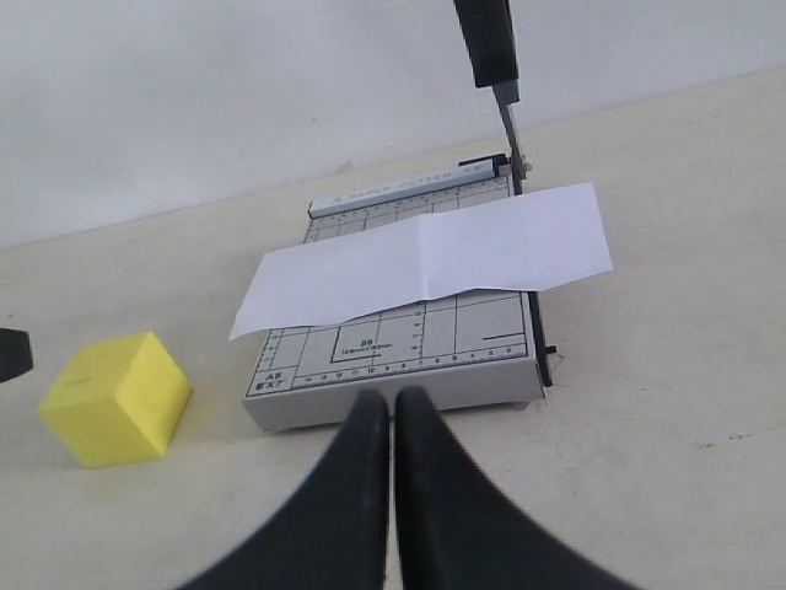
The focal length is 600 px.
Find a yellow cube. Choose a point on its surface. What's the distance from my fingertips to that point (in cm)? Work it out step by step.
Where the fingertips would meet: pixel (388, 429), depth ≈ 12.0 cm
Yellow cube: pixel (117, 396), depth ≈ 37.5 cm
Forward = object depth − fingertip depth = 37.5 − 12.0 = 25.5 cm
Right of the fingertips ≈ -16.8 cm
Down from the fingertips ≈ 4.6 cm
Total distance = √(forward² + right² + down²) = √(25.5² + (-16.8)² + 4.6²) = 30.9 cm
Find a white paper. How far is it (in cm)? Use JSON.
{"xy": [424, 258], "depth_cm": 41.9}
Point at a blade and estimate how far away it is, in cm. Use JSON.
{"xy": [485, 37], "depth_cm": 27.3}
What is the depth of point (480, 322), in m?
0.352
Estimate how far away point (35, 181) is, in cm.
74.3
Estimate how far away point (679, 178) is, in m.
0.465
